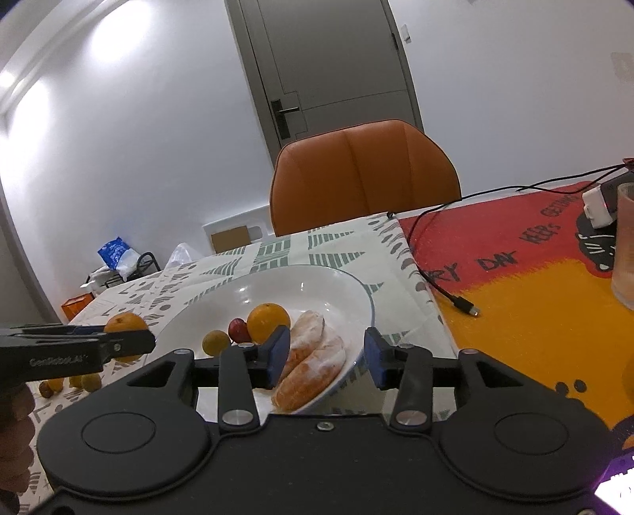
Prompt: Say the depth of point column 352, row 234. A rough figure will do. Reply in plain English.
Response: Estimated at 445 mm.

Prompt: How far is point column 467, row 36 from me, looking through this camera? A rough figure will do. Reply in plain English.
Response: I'd say 720 mm.

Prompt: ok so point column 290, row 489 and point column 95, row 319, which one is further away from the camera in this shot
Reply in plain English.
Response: Point column 95, row 319 sits farther back.

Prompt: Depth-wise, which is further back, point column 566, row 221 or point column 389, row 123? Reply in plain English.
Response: Probably point column 389, row 123.

